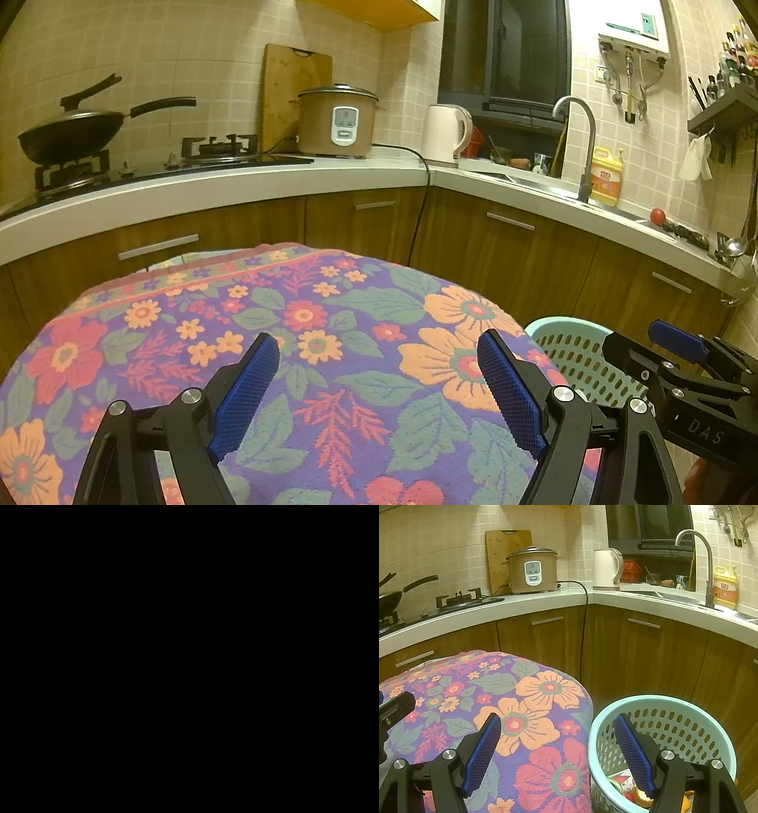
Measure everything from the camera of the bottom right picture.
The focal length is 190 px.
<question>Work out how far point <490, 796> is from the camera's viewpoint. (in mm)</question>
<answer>134 millimeters.</answer>
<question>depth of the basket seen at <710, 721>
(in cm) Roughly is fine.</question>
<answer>27 centimeters.</answer>
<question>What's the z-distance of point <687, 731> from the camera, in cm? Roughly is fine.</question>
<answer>32 centimeters.</answer>
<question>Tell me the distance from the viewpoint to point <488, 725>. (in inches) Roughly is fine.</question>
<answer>4 inches.</answer>
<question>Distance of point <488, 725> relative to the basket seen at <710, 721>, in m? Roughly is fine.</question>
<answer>0.38 meters.</answer>
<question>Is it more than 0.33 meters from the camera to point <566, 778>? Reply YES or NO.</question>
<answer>NO.</answer>
